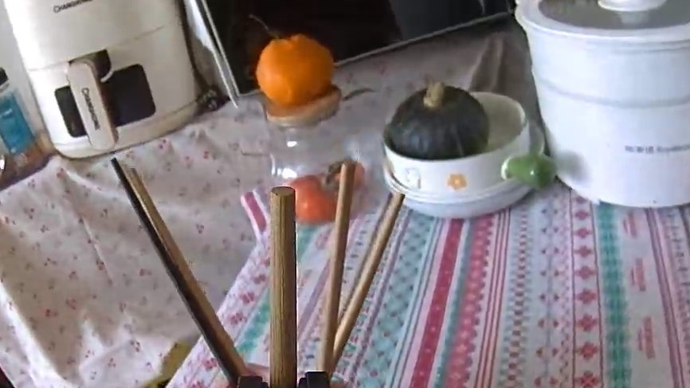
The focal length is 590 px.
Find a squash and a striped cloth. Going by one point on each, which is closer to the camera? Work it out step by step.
Squash: at (437, 120), depth ~ 55.2 cm
Striped cloth: at (574, 333), depth ~ 41.0 cm
Comparison: 41.0 < 55.2
Closer: striped cloth
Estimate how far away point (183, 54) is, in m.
0.78
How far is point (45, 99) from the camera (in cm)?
75.8
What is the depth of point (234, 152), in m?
0.80
